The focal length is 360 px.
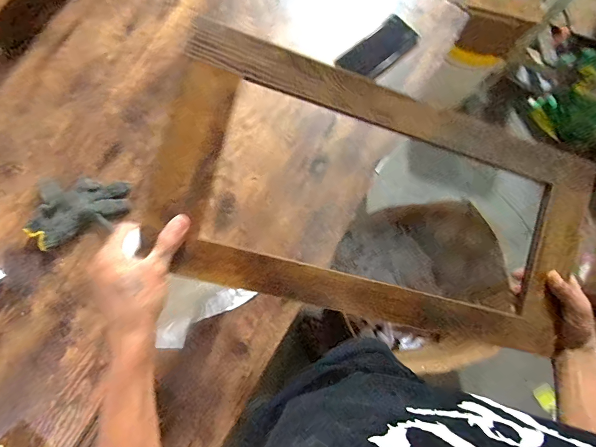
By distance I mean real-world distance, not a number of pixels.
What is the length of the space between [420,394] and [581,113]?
1.90 m

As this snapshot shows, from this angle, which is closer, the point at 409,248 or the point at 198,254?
the point at 198,254

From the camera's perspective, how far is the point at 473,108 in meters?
1.82

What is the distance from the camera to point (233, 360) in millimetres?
606

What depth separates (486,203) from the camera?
5.394ft

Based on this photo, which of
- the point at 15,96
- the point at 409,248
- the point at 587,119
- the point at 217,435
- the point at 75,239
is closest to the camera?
the point at 217,435

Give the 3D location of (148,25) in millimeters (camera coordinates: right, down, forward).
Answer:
(-317, -418, 755)

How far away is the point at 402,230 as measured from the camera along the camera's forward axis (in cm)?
151.2

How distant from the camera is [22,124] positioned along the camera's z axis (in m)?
0.71

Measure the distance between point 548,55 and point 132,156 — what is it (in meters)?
1.76

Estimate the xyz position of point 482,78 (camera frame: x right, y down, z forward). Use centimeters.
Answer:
(77.3, -61.3, 157.3)

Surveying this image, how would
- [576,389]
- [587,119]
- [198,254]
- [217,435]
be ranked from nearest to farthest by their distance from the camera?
[198,254] < [576,389] < [217,435] < [587,119]

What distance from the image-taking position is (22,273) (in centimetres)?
63.8

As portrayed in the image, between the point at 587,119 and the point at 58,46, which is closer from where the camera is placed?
the point at 58,46

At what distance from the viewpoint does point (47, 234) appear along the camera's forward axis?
2.114 feet

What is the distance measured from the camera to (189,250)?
384 mm

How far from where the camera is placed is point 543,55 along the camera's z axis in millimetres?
1620

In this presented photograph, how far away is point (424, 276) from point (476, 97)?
92.8cm

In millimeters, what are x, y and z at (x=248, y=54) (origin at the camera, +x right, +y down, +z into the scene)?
(-55, -185, 398)

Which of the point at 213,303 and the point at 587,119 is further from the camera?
the point at 587,119

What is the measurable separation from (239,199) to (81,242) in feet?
0.97

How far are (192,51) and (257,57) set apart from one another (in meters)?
0.07

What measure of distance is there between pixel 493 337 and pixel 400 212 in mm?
1073
